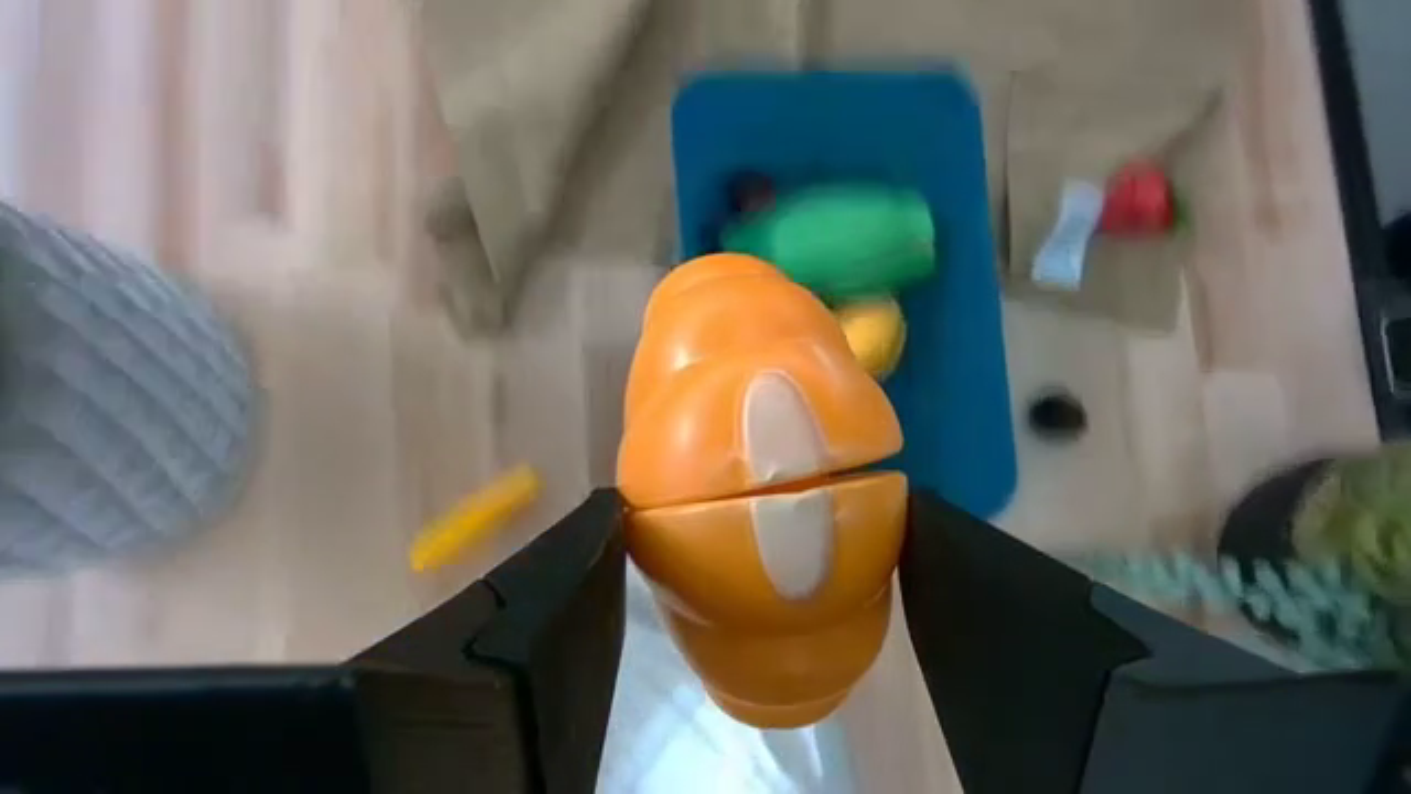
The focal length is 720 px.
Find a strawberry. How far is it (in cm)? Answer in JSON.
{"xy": [1138, 206], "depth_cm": 33.9}
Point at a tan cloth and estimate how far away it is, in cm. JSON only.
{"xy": [1099, 73], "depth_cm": 36.8}
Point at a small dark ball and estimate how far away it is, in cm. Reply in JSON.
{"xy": [1054, 409], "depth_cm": 33.6}
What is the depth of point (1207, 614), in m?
0.34
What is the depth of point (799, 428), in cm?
9.6
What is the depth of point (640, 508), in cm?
10.1
